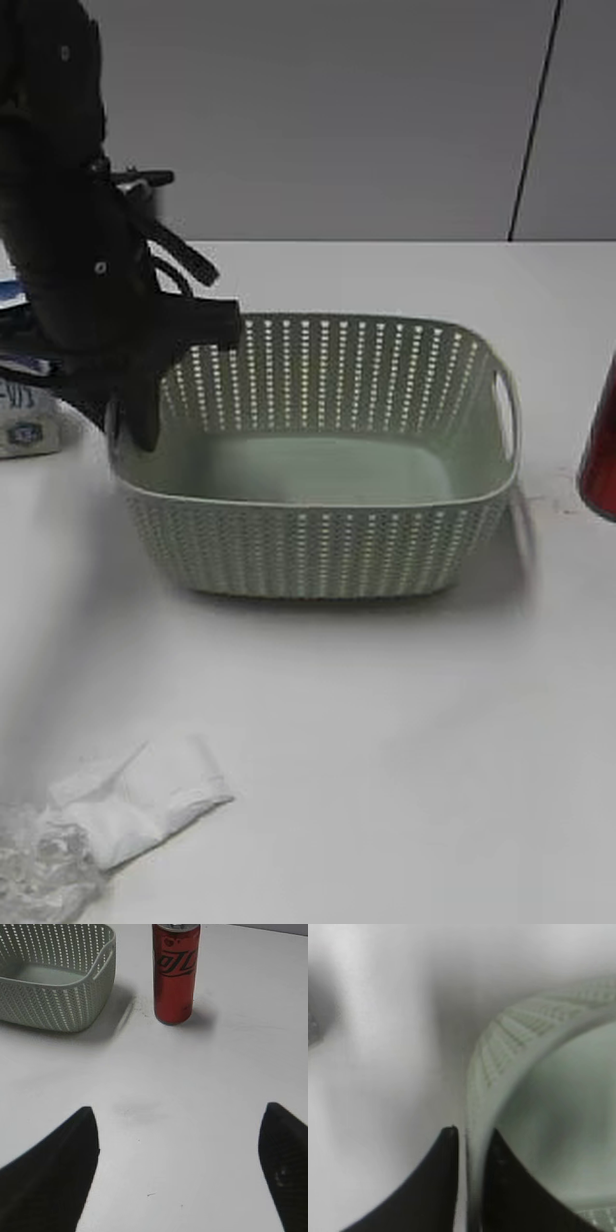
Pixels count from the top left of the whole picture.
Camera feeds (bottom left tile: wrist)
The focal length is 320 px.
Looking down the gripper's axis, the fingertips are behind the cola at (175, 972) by 29.0 cm.
